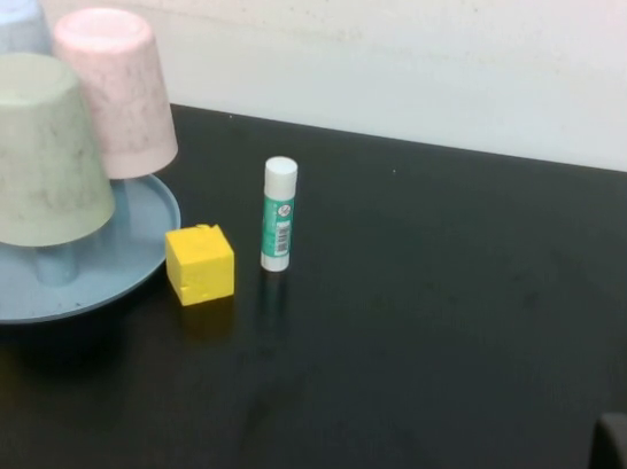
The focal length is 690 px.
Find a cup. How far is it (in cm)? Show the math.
Pixel: (46, 149)
Opposite edges: (57, 60), (57, 244)
Size in the image = 244 - 60 = 184 px
Actual size ≈ 8.0 cm
Distance from the camera = focal length · actual size / size in the image = 690 · 8.0 / 184 = 30.0 cm
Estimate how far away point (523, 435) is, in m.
0.351
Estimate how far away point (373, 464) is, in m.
0.324
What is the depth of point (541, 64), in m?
0.513
